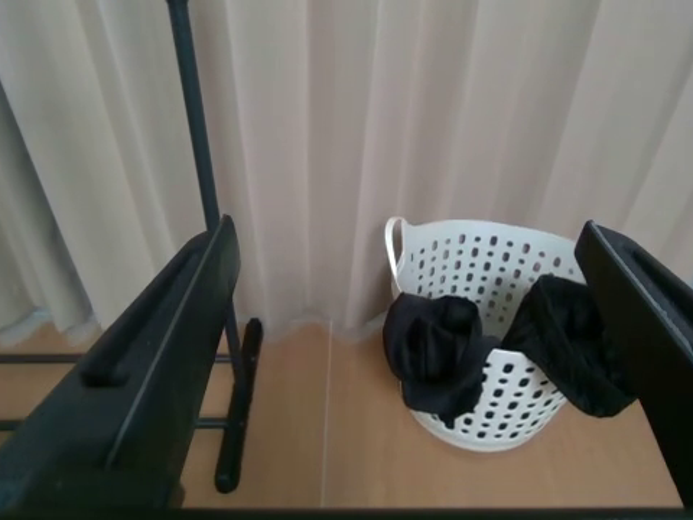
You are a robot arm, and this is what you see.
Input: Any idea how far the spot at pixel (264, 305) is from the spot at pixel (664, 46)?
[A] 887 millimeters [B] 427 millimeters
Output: A
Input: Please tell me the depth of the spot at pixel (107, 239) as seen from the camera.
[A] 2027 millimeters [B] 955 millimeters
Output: B
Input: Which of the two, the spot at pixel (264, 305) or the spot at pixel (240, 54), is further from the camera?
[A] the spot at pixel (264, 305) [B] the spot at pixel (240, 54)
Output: A
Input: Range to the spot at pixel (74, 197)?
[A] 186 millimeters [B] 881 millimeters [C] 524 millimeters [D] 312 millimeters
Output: B
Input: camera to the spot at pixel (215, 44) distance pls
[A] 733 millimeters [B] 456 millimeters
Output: A
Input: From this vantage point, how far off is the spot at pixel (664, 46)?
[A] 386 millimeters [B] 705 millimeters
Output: B
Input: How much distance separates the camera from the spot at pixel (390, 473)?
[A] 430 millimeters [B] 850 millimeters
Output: B
